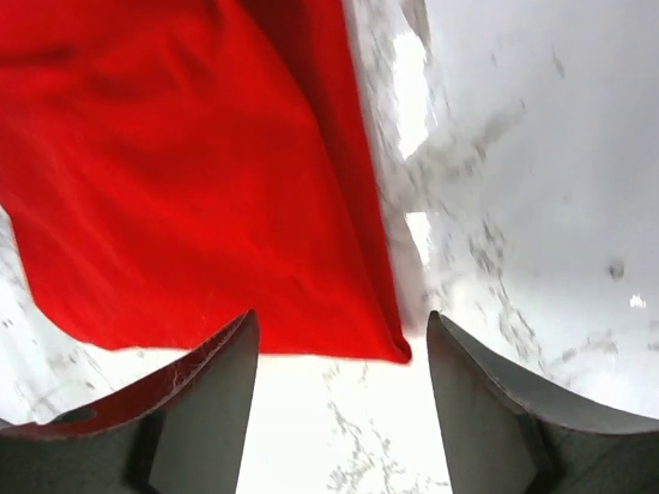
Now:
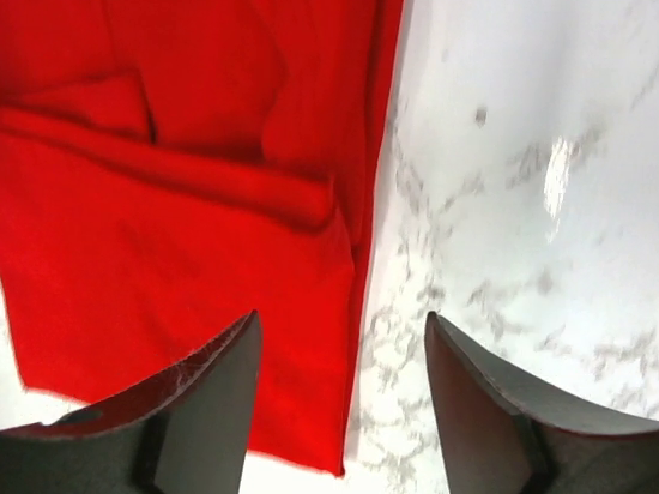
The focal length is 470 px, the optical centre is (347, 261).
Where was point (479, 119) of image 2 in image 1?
[614, 273]
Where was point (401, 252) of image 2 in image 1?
hidden
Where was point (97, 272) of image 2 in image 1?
hidden
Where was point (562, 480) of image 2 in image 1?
on the gripper
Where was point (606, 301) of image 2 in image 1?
out of view
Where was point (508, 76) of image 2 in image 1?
out of view
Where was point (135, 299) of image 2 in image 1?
hidden
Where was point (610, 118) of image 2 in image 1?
out of view
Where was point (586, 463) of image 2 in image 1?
on the gripper
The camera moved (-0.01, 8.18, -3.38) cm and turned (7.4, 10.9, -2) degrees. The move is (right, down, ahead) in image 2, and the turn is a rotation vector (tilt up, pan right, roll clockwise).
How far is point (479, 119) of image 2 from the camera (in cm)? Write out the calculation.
Match in image 1: (614, 273)
Lens distortion: small
Without the rotation = (614, 273) rotated by (-7.4, -10.9, 2) degrees = (507, 338)
Shift in y = 338 - 119 = 219 px
Pixels from centre = 338 - 261 = 77 px
Depth = (focal length * move down - pixels from centre * move ahead) / shift = (470 * 8.18 - 77 * (-3.38)) / 219 = (3844.6 - (-260.26)) / 219 = 4104.86 / 219 = 18.7 cm
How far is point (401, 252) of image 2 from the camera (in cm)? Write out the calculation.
Match in image 1: hidden, so can't triangulate
Estimated depth ≈ 21.7 cm
